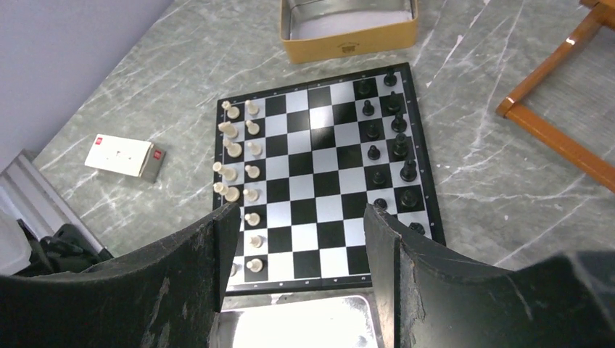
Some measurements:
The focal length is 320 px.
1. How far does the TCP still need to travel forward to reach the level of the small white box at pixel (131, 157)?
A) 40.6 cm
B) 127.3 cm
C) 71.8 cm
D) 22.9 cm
D)
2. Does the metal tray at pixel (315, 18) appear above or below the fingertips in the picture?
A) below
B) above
B)
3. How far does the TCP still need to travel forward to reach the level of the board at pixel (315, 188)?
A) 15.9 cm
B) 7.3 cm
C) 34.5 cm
A)
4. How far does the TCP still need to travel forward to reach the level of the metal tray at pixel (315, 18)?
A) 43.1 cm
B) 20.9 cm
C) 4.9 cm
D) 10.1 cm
A)
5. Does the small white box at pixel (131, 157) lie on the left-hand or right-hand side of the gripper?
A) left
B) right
A)
